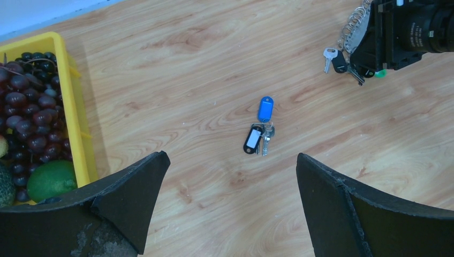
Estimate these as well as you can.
> A puck slides from the black-and-white-tagged key seen at x=330, y=53 horizontally toward the left border of the image. Will it go over the image's central vertical line?
Yes
> Turn the image a quarter turn anticlockwise: which of the black-and-white-tagged key seen at x=330, y=53 or the blue-tagged key seen at x=267, y=103 is then nearer the right-hand edge?
The blue-tagged key
> If the black-and-white-tagged key seen at x=330, y=53 swapped spots with whatever lies at the centre of the frame, would the black-and-white-tagged key seen at x=330, y=53 head left or right?
Left
